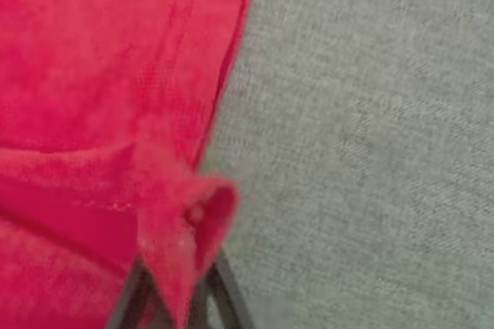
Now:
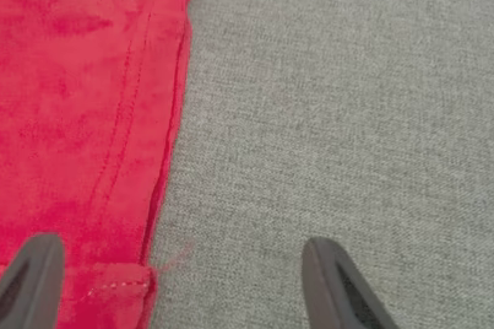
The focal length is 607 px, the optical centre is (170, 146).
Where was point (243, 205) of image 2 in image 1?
[324, 81]
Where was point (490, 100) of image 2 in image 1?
out of view
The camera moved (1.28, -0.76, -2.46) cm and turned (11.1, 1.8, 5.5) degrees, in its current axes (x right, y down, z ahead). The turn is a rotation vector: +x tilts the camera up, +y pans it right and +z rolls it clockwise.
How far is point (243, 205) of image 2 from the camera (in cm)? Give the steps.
Match in image 1: (324, 81)
Lens distortion: small
With the camera's turn undone = (324, 81) rotated by (-11.1, -1.8, -5.5) degrees = (302, 185)
Shift in x = 302 − 243 = 59 px
Pixels from centre = 302 − 170 = 132 px
Depth = (focal length × move right − pixels from centre × move ahead) / shift = (607 × 1.28 − 132 × (-2.46)) / 59 = (776.96 − (-324.72)) / 59 = 1101.68 / 59 = 18.7 cm
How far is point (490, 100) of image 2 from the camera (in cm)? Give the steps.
Match in image 1: out of view, so can't triangulate
Depth ≈ 21.9 cm
